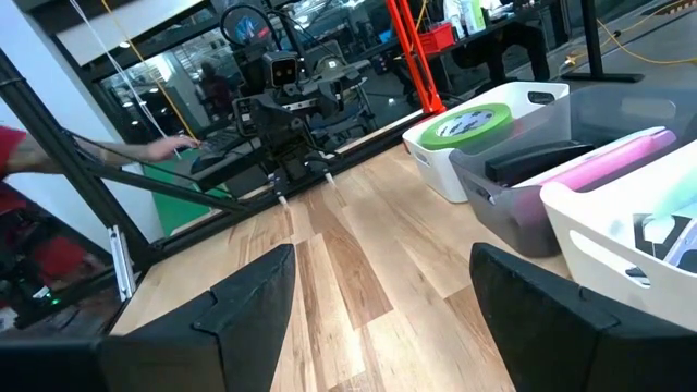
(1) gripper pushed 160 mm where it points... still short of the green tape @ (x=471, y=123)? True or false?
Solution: true
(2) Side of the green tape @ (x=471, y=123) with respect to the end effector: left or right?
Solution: right
